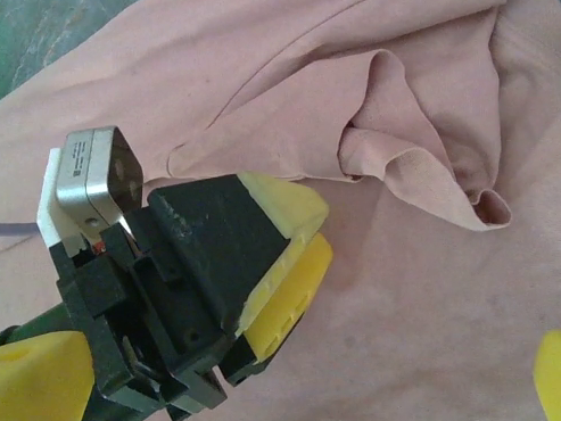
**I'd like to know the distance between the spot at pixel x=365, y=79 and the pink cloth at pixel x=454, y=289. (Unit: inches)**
4.5 inches

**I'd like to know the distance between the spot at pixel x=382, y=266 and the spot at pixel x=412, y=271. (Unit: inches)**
0.6 inches

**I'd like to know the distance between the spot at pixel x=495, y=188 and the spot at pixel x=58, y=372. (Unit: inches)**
7.5 inches

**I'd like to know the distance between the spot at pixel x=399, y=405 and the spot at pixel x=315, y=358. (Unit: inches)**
2.1 inches

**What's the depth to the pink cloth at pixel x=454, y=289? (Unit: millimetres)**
222 millimetres

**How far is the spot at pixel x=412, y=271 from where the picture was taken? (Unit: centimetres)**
23.4 centimetres

